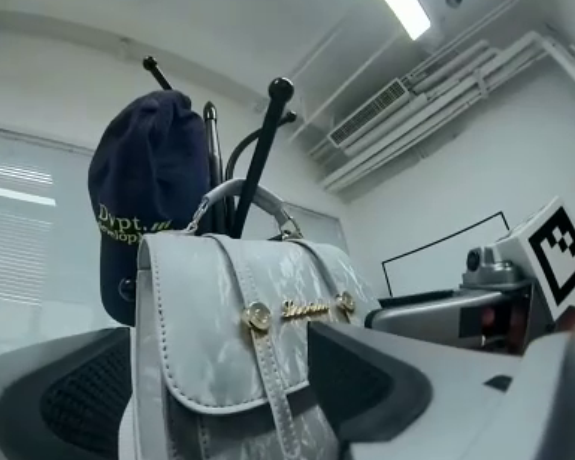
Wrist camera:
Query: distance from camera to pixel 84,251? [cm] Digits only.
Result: 94.0
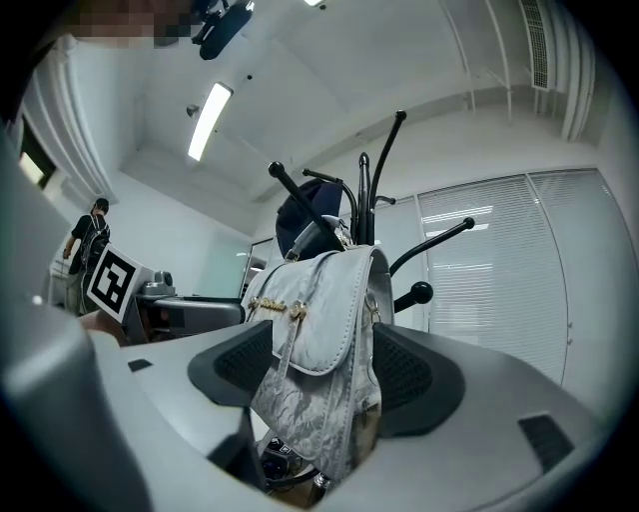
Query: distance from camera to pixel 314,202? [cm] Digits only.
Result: 29.5
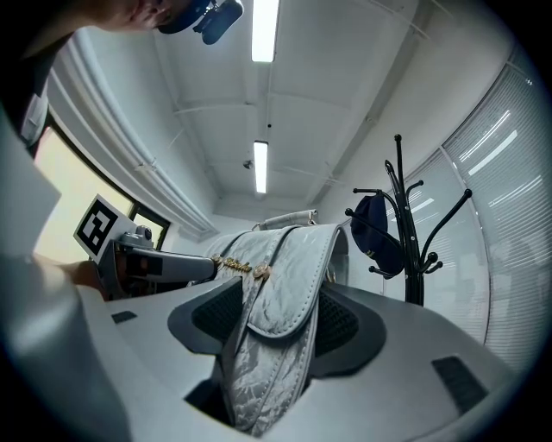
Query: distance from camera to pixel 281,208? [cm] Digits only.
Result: 394.6
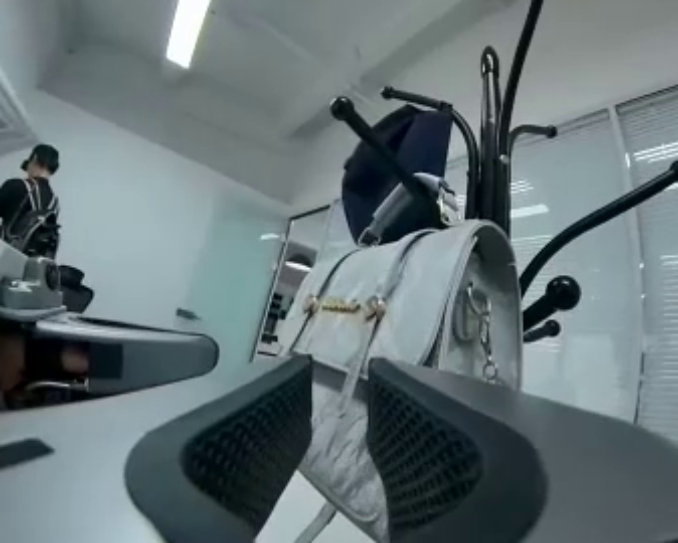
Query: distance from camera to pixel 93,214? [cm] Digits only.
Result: 253.3
